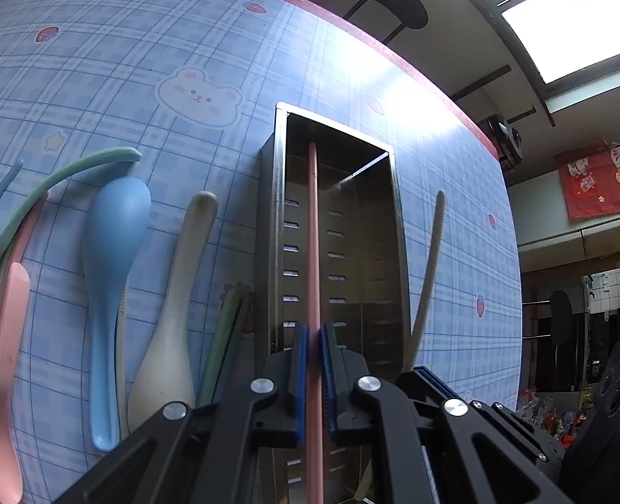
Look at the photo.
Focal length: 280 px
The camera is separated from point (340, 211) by 8 inches.
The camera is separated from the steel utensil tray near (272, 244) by 5 inches.
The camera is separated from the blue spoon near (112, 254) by 4 inches.
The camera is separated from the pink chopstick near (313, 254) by 6 inches.
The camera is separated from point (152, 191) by 6 inches.
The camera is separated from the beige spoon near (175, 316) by 5 inches.
